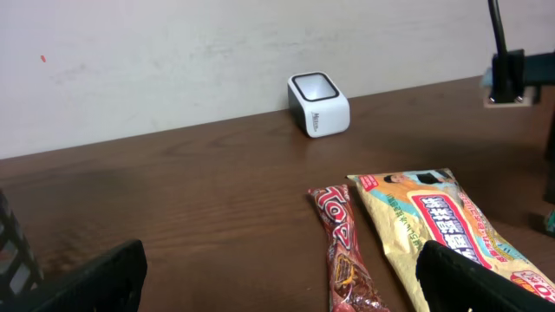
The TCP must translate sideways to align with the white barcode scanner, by 6.9 cm to the right.
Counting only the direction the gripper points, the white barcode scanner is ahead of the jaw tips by 42.1 cm.
